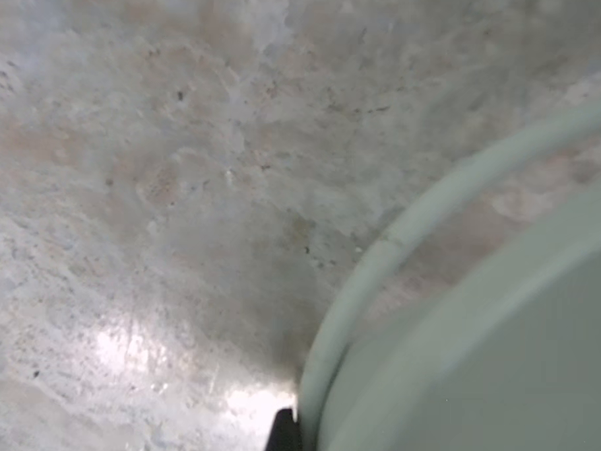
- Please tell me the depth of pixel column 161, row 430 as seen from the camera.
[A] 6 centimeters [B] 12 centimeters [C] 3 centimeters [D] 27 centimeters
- B
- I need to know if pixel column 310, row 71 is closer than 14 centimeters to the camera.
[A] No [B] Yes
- B
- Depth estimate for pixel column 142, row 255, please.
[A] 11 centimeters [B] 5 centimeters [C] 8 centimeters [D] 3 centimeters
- A
